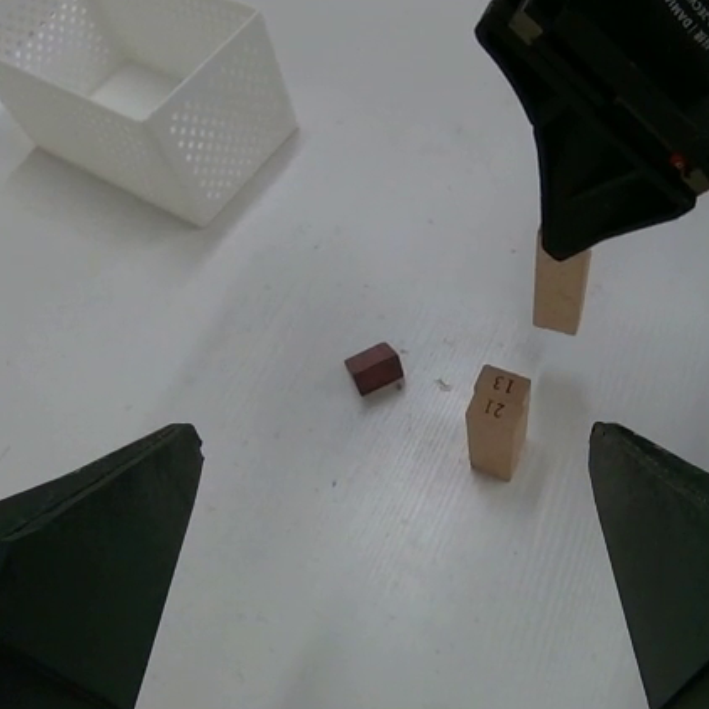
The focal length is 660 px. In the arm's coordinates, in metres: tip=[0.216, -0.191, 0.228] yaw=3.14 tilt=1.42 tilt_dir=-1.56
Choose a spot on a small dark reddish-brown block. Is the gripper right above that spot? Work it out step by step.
Small dark reddish-brown block: at (373, 367)
Where the gripper would land: (456, 611)
Offset right in the picture ≈ -0.041 m
Offset up in the picture ≈ 0.135 m
Picture right, in the arm's axes = (cos(yaw), sin(yaw)) = (cos(3.14), sin(3.14)) = (-1.000, 0.002)
Picture up, in the arm's axes = (-sin(yaw), cos(yaw)) = (-0.002, -1.000)
Move = offset right × picture right + offset up × picture up = -0.041 × (-1.000, 0.002) + 0.135 × (-0.002, -1.000) = (0.041, -0.135) m
Goal = tip + move = (0.216, -0.191) + (0.041, -0.135) = (0.257, -0.326) m
Distance to move = √(0.041² + (-0.135)²) = 0.141 m
Lined up (within 0.02 m)? 0.141 ≥ 0.02, so no
